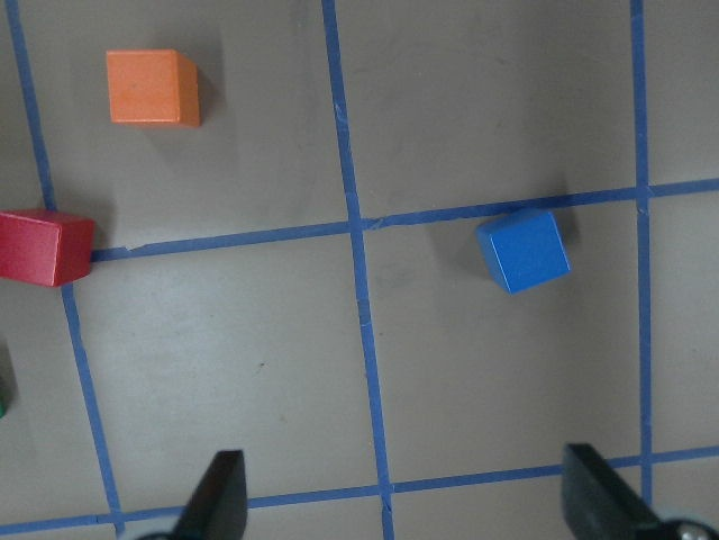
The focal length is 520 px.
How wide is the blue block at pixel (520, 244) from the gripper's point of view? Reply in plain English.

0.057 m or so.

What's the range from the camera to the red block at pixel (46, 246)? Reply in plain English.

Around 0.381 m.

